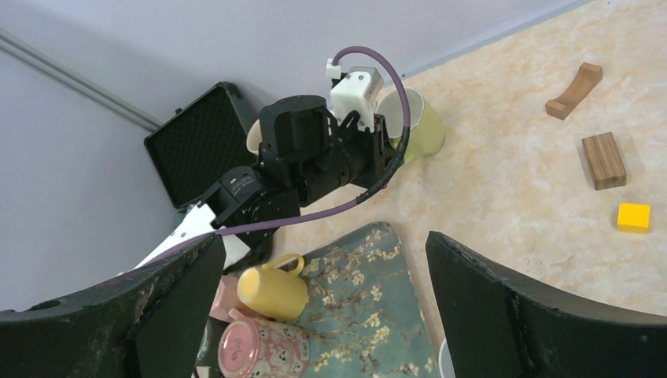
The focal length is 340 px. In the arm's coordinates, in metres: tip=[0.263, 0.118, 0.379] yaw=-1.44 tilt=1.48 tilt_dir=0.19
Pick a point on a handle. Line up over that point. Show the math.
Handle: at (271, 264)
Going straight down, the gripper lands at: (510, 350)
Gap right in the picture: about -0.314 m
Gap up in the picture: about 0.151 m
Picture right, in the arm's axes = (cos(yaw), sin(yaw)) = (cos(-1.44), sin(-1.44)) = (0.130, -0.991)
Picture up, in the arm's axes = (-sin(yaw), cos(yaw)) = (0.991, 0.130)
Move = gap right * picture right + gap up * picture up = -0.314 * (0.130, -0.991) + 0.151 * (0.991, 0.130) = (0.109, 0.331) m
New position = tip + move = (0.263, 0.118) + (0.109, 0.331) = (0.372, 0.449) m
Length of the move = sqrt(0.109^2 + 0.331^2) = 0.348 m
Lined up before the move (within 0.02 m)? 0.348 >= 0.02, so no
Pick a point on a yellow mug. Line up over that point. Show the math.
Yellow mug: at (271, 290)
Going straight down, the gripper lands at: (510, 350)
Gap right in the picture: about -0.313 m
Gap up in the picture: about 0.107 m
Picture right, in the arm's axes = (cos(yaw), sin(yaw)) = (cos(-1.44), sin(-1.44)) = (0.130, -0.991)
Picture up, in the arm's axes = (-sin(yaw), cos(yaw)) = (0.991, 0.130)
Move = gap right * picture right + gap up * picture up = -0.313 * (0.130, -0.991) + 0.107 * (0.991, 0.130) = (0.065, 0.324) m
New position = tip + move = (0.263, 0.118) + (0.065, 0.324) = (0.328, 0.442) m
Length of the move = sqrt(0.065^2 + 0.324^2) = 0.330 m
Lined up before the move (within 0.02 m)? 0.330 >= 0.02, so no
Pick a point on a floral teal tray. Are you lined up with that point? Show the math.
Floral teal tray: at (359, 319)
Going straight down, the gripper lands at: (510, 350)
Gap right in the picture: about -0.200 m
Gap up in the picture: about 0.064 m
Picture right, in the arm's axes = (cos(yaw), sin(yaw)) = (cos(-1.44), sin(-1.44)) = (0.130, -0.991)
Picture up, in the arm's axes = (-sin(yaw), cos(yaw)) = (0.991, 0.130)
Move = gap right * picture right + gap up * picture up = -0.200 * (0.130, -0.991) + 0.064 * (0.991, 0.130) = (0.037, 0.207) m
New position = tip + move = (0.263, 0.118) + (0.037, 0.207) = (0.300, 0.325) m
Length of the move = sqrt(0.037^2 + 0.207^2) = 0.210 m
Lined up (within 0.02 m)? 0.210 >= 0.02, so no
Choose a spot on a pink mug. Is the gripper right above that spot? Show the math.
Pink mug: at (263, 348)
Going straight down, the gripper lands at: (510, 350)
Gap right in the picture: about -0.300 m
Gap up in the picture: about 0.018 m
Picture right, in the arm's axes = (cos(yaw), sin(yaw)) = (cos(-1.44), sin(-1.44)) = (0.130, -0.991)
Picture up, in the arm's axes = (-sin(yaw), cos(yaw)) = (0.991, 0.130)
Move = gap right * picture right + gap up * picture up = -0.300 * (0.130, -0.991) + 0.018 * (0.991, 0.130) = (-0.021, 0.300) m
New position = tip + move = (0.263, 0.118) + (-0.021, 0.300) = (0.242, 0.418) m
Length of the move = sqrt((-0.021)^2 + 0.300^2) = 0.301 m
Lined up (within 0.02 m)? 0.301 >= 0.02, so no
